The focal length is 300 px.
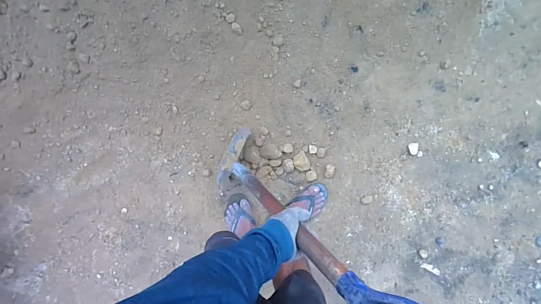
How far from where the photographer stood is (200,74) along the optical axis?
111.1 centimetres

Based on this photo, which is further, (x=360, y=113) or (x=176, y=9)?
(x=360, y=113)

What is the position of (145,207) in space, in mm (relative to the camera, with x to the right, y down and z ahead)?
(-494, 219, 1194)

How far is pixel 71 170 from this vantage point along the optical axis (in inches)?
46.05

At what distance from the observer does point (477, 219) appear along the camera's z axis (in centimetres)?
117.3

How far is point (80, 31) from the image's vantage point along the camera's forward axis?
1028mm

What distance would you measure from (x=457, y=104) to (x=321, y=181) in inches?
23.16

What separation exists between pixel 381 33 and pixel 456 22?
0.900 ft

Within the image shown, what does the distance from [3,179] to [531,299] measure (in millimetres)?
2072

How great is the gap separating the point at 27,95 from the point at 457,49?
1.607 metres

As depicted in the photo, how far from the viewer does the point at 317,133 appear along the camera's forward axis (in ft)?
3.880

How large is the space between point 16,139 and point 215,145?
2.495ft

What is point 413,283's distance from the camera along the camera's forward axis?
1.175m

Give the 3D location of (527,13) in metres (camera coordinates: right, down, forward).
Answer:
(0.929, -0.499, 1.093)

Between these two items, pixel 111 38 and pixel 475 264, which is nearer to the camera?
pixel 111 38

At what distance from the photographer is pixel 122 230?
118.8cm

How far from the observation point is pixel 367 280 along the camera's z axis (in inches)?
46.66

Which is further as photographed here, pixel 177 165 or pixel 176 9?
pixel 177 165

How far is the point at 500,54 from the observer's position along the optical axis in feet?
3.693

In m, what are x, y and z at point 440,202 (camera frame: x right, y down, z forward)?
(0.658, 0.194, 1.168)

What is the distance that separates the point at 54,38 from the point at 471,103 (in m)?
1.519
